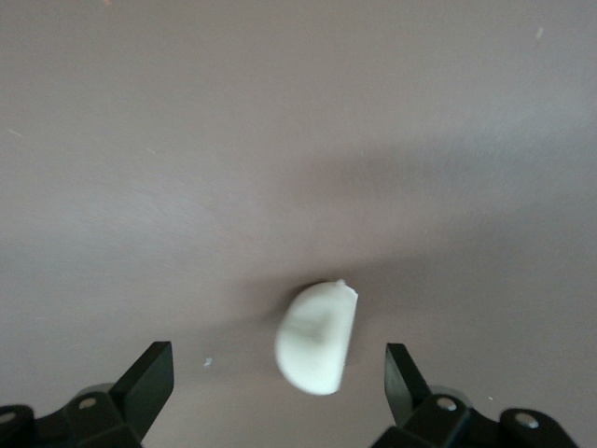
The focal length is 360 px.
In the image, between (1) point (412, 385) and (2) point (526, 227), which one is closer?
(1) point (412, 385)

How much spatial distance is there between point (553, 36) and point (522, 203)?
107mm

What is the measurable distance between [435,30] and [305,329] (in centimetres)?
20.5

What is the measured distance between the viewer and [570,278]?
0.797ft

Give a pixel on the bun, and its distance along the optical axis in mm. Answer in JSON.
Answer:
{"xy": [317, 339], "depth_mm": 212}

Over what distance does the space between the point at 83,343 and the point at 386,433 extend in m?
0.24

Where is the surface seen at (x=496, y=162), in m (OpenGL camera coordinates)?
(0.129, 0.043, -0.236)

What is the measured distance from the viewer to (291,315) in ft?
0.74

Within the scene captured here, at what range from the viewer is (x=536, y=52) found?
0.755ft

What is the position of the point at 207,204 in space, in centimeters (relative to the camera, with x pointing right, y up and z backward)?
(-6.2, 1.5, -23.9)

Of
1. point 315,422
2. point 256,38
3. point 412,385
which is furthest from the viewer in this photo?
point 315,422

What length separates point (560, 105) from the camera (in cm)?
23.3

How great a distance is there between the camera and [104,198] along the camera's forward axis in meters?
0.24

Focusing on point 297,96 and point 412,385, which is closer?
point 412,385

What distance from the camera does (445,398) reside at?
0.347 feet

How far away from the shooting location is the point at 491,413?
251 mm

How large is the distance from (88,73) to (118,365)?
0.20 m

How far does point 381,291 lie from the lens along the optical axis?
9.60 inches
